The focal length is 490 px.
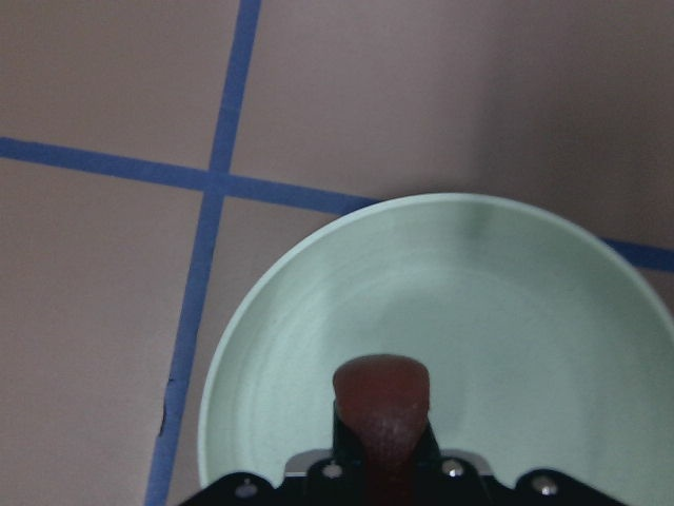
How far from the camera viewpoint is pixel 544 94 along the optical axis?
0.703ft

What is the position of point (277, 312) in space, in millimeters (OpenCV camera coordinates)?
(-28, 26, 210)

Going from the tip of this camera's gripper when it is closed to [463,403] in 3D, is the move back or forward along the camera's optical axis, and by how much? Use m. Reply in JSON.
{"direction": "forward", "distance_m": 0.053}

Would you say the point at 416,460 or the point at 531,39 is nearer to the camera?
the point at 416,460

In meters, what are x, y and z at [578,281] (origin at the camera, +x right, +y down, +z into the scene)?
(0.098, 0.012, 0.202)

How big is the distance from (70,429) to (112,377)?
0.032m

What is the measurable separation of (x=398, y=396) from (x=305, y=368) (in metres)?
0.089

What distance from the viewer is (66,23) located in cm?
22.9

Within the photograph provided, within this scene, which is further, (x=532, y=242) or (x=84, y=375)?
(x=84, y=375)

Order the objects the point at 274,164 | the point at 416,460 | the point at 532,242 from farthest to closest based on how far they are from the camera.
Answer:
the point at 274,164 > the point at 532,242 > the point at 416,460

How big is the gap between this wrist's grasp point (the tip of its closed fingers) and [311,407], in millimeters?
62

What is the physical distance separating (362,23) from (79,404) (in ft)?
0.715

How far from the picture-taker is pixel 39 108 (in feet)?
0.751

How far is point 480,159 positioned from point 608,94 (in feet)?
0.202

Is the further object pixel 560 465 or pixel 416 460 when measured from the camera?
pixel 560 465

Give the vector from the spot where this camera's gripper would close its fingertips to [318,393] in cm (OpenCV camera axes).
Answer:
(-2.2, 0.4, 5.6)

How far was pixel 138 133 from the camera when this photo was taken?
8.89 inches

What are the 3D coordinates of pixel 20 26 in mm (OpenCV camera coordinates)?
(-153, -107, 230)

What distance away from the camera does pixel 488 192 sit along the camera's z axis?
0.216m

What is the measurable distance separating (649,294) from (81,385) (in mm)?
247

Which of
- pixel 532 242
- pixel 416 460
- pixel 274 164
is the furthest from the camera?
pixel 274 164

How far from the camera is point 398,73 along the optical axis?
218 millimetres

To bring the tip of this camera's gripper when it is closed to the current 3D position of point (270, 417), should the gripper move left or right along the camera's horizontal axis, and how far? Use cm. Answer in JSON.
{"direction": "left", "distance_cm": 4.3}

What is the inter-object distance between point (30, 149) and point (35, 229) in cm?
3.8

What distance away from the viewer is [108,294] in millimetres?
226

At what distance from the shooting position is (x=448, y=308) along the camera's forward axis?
0.214 m

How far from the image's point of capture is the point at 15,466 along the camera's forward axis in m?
0.227
